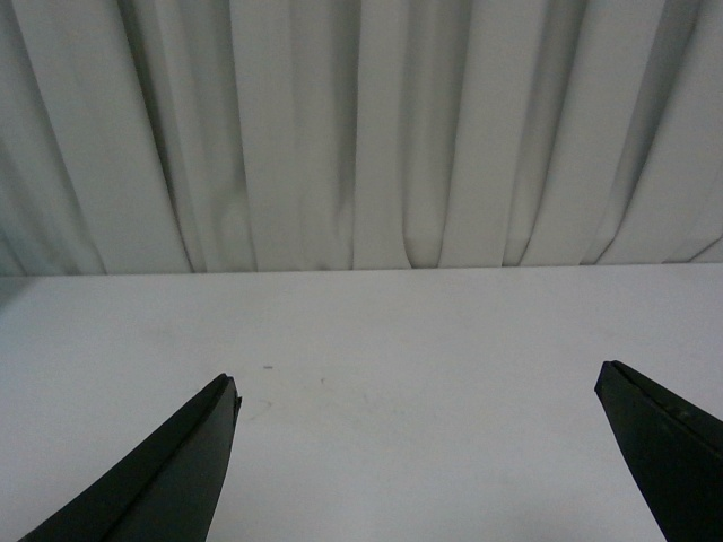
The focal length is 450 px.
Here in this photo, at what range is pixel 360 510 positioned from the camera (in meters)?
0.342

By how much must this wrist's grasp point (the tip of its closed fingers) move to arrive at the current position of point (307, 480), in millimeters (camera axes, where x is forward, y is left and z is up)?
(264, 52, -144)

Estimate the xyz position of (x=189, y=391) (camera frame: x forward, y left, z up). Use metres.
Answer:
(0.453, 0.175, -0.116)

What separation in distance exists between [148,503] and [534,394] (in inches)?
17.14

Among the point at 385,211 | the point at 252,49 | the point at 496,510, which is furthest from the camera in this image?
the point at 385,211

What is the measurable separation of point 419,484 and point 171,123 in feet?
1.548

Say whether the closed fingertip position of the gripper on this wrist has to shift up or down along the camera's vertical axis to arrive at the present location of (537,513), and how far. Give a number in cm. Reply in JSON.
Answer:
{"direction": "down", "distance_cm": 15.8}

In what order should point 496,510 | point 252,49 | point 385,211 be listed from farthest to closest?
point 385,211
point 252,49
point 496,510

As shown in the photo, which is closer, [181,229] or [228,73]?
[228,73]

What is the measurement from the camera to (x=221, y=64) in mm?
493

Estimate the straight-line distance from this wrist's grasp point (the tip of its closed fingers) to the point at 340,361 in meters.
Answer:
0.399

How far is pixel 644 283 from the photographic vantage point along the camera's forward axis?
650mm

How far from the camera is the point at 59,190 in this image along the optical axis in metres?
0.565

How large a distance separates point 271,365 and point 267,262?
17.2cm

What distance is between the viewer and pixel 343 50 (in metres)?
0.487

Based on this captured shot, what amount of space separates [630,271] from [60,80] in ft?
2.576

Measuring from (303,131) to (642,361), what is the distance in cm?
46.0

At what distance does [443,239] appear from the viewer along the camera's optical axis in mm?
607

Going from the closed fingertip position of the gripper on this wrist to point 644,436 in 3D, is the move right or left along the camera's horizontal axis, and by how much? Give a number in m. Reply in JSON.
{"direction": "right", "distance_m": 0.045}

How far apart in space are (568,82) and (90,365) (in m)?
0.618

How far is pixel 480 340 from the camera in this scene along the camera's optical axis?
530mm

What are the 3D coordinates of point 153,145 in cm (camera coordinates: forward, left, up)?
(52.2, 24.4, 15.4)

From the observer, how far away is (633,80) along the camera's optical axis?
0.492 meters

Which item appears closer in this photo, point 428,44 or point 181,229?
point 428,44

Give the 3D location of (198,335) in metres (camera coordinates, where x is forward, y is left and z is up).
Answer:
(0.540, 0.197, -0.072)

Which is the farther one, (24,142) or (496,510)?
(24,142)

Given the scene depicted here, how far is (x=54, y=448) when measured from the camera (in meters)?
0.395
